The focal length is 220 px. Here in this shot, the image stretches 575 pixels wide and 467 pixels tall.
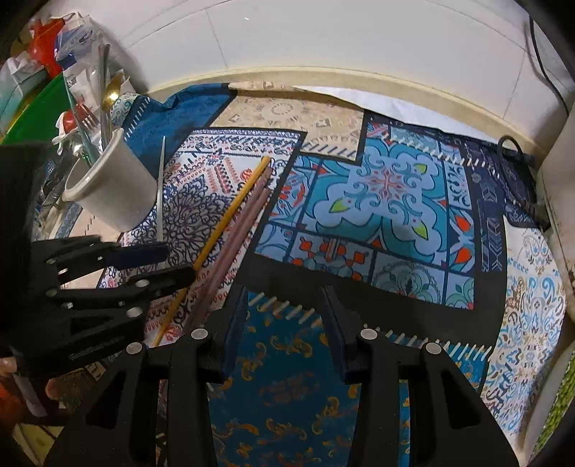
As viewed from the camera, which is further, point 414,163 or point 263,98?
point 263,98

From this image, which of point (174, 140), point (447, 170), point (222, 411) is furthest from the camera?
point (174, 140)

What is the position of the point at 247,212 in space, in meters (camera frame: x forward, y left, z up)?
(0.199, 0.030, 0.023)

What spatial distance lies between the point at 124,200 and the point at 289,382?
230 mm

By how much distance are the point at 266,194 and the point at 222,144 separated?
0.356 ft

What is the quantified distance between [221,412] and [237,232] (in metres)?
0.154

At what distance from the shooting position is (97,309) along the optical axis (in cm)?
8.5

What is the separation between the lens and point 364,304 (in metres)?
0.147

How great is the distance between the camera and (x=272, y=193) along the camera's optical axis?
20.5 cm

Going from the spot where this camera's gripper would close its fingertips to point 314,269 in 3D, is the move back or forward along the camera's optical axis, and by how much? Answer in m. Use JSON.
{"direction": "forward", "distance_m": 0.037}

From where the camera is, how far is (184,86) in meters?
0.320

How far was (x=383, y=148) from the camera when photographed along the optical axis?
20.8 cm

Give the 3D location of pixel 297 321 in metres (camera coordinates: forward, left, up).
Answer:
(0.151, -0.011, -0.060)

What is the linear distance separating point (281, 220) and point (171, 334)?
140 millimetres

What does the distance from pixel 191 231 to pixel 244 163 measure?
92 millimetres

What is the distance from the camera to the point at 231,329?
83 mm

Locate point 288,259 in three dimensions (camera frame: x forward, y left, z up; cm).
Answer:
(17.4, -0.5, -1.7)

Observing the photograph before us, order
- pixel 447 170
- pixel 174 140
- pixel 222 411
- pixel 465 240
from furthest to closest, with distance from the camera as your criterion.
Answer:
pixel 174 140
pixel 447 170
pixel 465 240
pixel 222 411

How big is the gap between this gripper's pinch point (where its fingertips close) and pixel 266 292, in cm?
3.8

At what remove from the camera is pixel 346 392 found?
12.2cm

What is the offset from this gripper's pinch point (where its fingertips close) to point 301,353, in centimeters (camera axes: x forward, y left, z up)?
(1.1, -1.3, -4.4)

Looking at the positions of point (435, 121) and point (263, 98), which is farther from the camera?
point (263, 98)

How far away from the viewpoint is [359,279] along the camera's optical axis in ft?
0.512

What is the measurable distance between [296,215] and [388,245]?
8.2 centimetres

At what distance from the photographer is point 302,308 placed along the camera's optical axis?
6.08 inches

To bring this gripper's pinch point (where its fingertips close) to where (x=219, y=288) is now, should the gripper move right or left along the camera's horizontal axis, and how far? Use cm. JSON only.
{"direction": "left", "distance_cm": 5.2}

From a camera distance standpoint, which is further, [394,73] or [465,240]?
[394,73]
